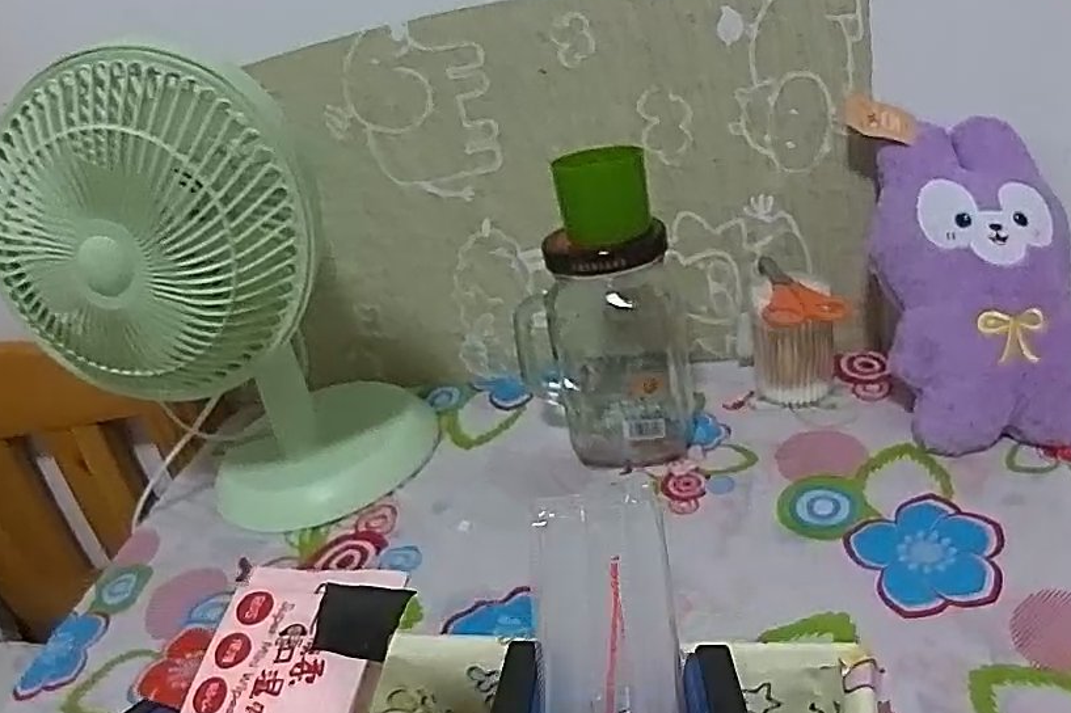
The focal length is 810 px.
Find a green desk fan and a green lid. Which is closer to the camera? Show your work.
Green desk fan: at (151, 228), depth ≈ 33.9 cm
Green lid: at (603, 198), depth ≈ 41.4 cm
Comparison: 33.9 < 41.4
Closer to the camera: green desk fan
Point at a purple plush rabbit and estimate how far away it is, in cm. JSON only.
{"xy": [966, 240], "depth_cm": 43.5}
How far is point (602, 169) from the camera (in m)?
0.408
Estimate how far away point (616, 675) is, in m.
0.108
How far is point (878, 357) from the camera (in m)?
0.567
